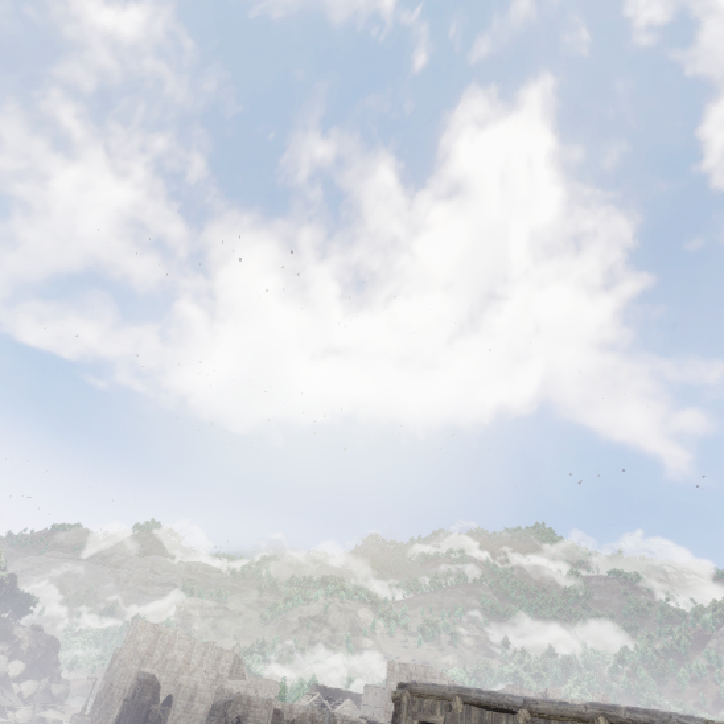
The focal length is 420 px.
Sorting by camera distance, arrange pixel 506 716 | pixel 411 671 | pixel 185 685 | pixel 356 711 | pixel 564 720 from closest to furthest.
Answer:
1. pixel 564 720
2. pixel 506 716
3. pixel 411 671
4. pixel 185 685
5. pixel 356 711

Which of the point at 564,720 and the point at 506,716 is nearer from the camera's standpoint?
the point at 564,720

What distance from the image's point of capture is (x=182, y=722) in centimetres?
5565

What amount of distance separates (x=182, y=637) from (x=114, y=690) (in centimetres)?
1030

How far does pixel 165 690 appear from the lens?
5629 cm

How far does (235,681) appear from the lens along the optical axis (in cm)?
6205

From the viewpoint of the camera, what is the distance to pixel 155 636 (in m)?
58.7

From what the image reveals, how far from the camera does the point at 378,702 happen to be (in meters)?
68.9

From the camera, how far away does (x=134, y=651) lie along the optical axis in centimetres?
5616

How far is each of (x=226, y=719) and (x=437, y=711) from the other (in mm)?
45479

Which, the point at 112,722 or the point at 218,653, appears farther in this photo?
the point at 218,653

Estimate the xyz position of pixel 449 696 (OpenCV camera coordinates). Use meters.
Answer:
(2.90, 11.60, 13.47)

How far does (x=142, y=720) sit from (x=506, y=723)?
5152 cm

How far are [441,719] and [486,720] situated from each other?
1577 millimetres

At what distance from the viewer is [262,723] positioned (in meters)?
45.3

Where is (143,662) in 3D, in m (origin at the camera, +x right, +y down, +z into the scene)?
(-31.94, 45.16, 56.42)

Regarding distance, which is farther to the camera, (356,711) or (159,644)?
(356,711)

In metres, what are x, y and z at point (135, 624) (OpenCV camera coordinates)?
(-35.60, 42.59, 61.08)

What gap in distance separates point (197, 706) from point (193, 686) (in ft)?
8.73

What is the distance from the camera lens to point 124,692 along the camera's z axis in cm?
4904

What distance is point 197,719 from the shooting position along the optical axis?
2236 inches

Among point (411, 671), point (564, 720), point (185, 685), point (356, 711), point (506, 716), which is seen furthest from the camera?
point (356, 711)

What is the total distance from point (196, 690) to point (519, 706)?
6818 centimetres
